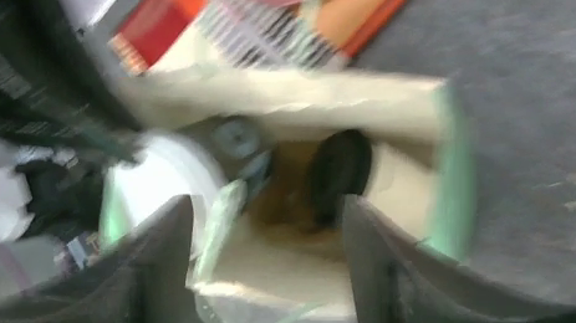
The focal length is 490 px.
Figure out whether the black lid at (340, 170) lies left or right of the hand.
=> Right.
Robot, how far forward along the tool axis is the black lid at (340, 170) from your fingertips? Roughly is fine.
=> 15 cm.
